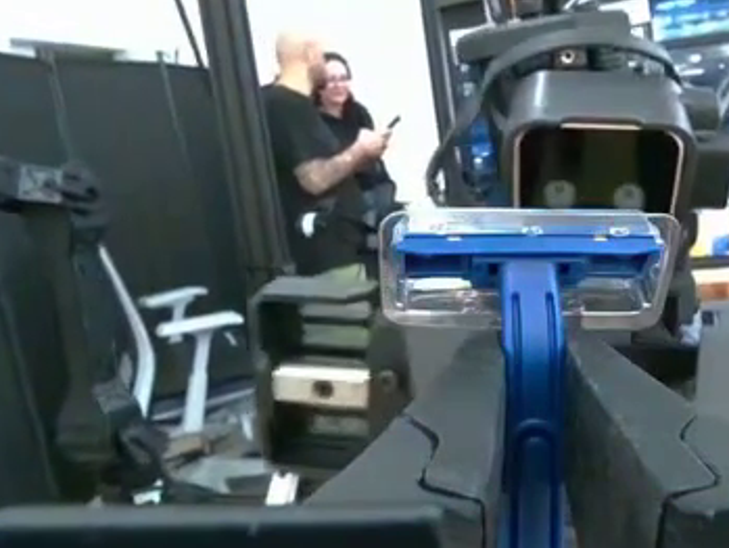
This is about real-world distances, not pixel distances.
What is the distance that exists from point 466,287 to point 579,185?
0.250 ft

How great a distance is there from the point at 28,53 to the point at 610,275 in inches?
121.39

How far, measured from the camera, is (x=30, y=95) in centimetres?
271.4

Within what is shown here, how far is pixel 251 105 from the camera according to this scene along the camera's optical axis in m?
0.65

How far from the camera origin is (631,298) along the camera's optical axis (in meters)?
0.11

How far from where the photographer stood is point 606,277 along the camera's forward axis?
10.9 centimetres

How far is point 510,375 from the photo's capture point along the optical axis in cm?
9.3

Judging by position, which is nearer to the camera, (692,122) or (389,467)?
(389,467)

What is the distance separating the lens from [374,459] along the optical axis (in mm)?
68

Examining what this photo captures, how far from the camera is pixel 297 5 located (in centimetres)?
251.2

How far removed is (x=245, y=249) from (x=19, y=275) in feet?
6.99

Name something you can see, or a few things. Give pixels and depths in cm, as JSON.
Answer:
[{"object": "blue razor", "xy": [529, 277], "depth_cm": 10.3}]

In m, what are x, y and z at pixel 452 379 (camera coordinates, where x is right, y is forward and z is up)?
(0.011, 0.086, -0.013)

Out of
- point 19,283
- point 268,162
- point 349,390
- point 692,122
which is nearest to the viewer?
point 692,122

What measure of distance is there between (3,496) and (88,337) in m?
2.05

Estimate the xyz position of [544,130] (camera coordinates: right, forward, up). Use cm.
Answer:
(4.5, 16.6, 3.6)

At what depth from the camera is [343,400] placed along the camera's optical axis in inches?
7.51

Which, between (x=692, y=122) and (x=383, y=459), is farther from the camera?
(x=692, y=122)
